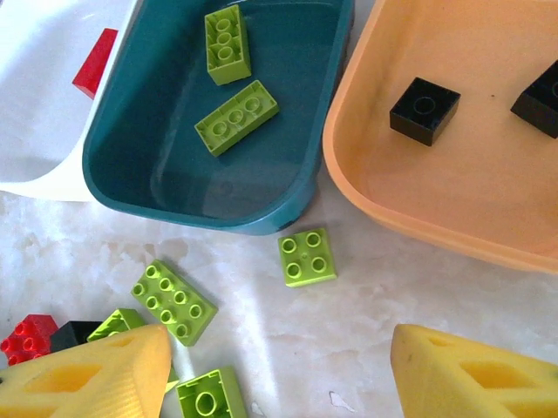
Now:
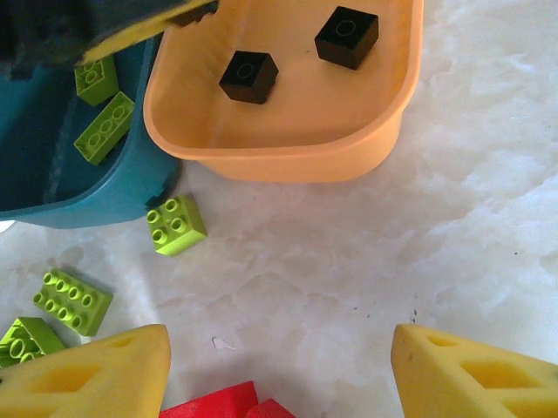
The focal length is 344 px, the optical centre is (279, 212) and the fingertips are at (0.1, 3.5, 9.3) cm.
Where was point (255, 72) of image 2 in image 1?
[439, 113]
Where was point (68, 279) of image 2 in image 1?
[173, 278]
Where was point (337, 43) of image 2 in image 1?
[547, 105]
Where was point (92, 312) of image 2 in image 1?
[198, 324]
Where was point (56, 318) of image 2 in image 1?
[156, 318]
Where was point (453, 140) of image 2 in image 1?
out of view
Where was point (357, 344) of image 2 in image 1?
out of view
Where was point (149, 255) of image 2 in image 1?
[265, 277]
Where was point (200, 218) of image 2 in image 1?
[333, 255]
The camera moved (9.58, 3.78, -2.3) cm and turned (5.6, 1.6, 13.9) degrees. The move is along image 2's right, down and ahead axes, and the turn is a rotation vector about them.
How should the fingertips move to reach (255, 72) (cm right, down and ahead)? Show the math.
Same point in image 1: (439, 113)
Lens distortion: small
With the camera's turn undone = (439, 113) rotated by (-5.6, -1.6, -13.9) degrees = (400, 116)
Parallax in x = 400 - 255 = 145 px
Pixels from centre = 400 - 279 = 121 px
Depth = (focal length · move right - pixels from centre · move ahead) / parallax = (344 · 9.58 - 121 · (-2.3)) / 145 = (3295.52 - (-278.3)) / 145 = 3573.82 / 145 = 24.6 cm
Right of the camera = (x - centre x) · depth / focal length = (255 - 279) · 24.6 / 344 = -1.7 cm
Down from the camera = (y - centre y) · depth / focal length = (72 - 212) · 24.6 / 344 = -10.0 cm
From the fingertips = (right, down, depth) - fingertips = (-1.7, -10.0, 24.6) - (0.1, 3.5, 9.3) = (-1.8, -13.5, 15.3) cm
Is that point where the fingertips would close? no
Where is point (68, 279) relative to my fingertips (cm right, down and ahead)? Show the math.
Same point in image 1: (173, 278)
Lens distortion: small
With the camera's turn undone = (173, 278) rotated by (-5.6, -1.6, -13.9) degrees = (183, 340)
Parallax in x = 183 - 68 = 115 px
Pixels from centre = 183 - 279 = -96 px
Depth = (focal length · move right - pixels from centre · move ahead) / parallax = (344 · 9.58 - (-96) · (-2.3)) / 115 = (3295.52 - 220.8) / 115 = 3074.72 / 115 = 26.7 cm
Right of the camera ≈ -16.5 cm
Down from the camera ≈ 5.2 cm
From the fingertips = (right, down, depth) - fingertips = (-16.5, 5.2, 26.7) - (0.1, 3.5, 9.3) = (-16.6, 1.7, 17.4) cm
Is that point where the fingertips would close? no
